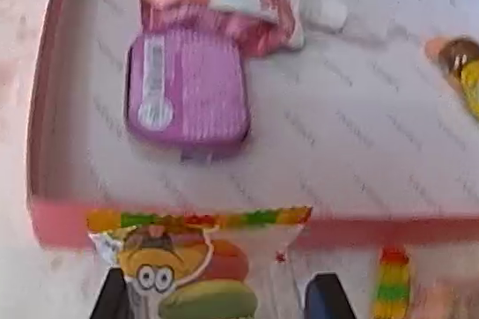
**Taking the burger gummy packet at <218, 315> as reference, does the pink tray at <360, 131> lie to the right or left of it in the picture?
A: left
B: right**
B

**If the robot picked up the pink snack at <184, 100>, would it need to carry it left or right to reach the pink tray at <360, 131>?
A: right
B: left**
A

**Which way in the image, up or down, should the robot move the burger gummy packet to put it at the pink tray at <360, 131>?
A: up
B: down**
A

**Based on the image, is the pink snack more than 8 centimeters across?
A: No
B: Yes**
A

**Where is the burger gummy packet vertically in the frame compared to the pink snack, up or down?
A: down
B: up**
A

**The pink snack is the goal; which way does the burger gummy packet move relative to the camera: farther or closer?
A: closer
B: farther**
B

